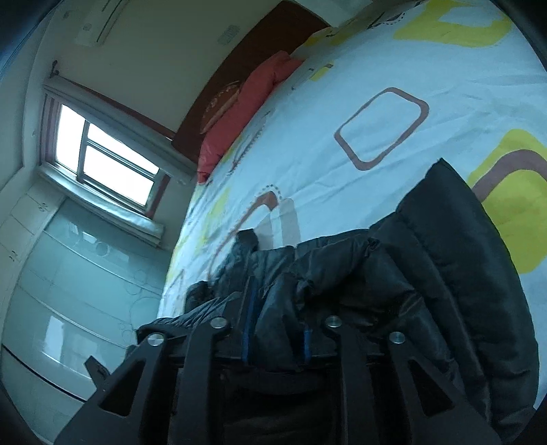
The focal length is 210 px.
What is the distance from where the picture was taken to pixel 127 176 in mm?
1745

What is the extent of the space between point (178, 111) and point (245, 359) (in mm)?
1802

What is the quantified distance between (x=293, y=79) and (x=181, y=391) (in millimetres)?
880

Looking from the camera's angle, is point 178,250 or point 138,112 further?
point 138,112

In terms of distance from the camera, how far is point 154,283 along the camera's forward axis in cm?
204.5

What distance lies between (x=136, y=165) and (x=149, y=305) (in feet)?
4.763

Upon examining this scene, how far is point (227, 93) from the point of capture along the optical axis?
984mm

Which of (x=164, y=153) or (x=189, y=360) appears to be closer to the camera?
(x=189, y=360)

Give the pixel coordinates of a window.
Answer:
(103, 157)

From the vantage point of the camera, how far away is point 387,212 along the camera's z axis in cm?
14.7

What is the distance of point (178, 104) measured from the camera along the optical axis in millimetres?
1312

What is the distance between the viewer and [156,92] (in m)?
1.205

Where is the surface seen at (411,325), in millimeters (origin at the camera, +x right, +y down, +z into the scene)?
(65, 45, 78)

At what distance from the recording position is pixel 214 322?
77mm

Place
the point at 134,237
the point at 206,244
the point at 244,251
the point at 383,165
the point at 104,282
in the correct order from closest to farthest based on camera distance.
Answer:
the point at 383,165 < the point at 244,251 < the point at 206,244 < the point at 104,282 < the point at 134,237

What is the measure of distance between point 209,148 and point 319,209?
3.543 ft

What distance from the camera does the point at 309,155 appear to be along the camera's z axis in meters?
0.275

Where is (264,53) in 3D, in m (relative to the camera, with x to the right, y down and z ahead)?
(-0.070, -1.161, 1.012)
